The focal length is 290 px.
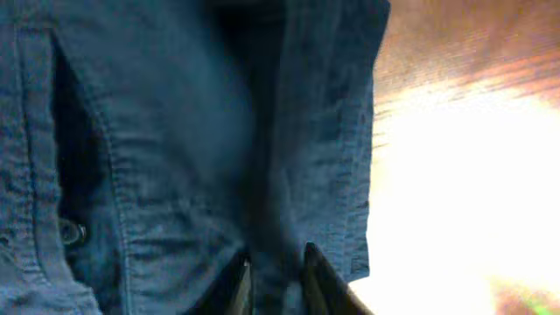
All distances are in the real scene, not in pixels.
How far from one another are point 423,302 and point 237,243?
19.8 cm

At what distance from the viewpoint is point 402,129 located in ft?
0.711

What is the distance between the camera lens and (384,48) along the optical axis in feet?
0.644

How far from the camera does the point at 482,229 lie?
25.9cm

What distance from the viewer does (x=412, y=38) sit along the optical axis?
0.196m

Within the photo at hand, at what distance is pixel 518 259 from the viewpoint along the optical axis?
0.277m

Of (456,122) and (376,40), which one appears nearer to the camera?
(376,40)

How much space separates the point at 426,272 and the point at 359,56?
8.29 inches

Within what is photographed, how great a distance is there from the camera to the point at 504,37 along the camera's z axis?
0.204 metres

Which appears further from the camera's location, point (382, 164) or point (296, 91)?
point (382, 164)

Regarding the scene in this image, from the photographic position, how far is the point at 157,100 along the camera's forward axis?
181 mm

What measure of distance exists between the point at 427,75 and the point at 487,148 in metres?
0.086

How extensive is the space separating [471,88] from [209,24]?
194 millimetres

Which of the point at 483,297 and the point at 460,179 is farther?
the point at 483,297

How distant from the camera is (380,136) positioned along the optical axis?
0.710ft

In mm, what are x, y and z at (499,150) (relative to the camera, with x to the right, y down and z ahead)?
(181, -7, 234)

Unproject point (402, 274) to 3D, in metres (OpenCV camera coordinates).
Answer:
(0.113, 0.108, 0.264)
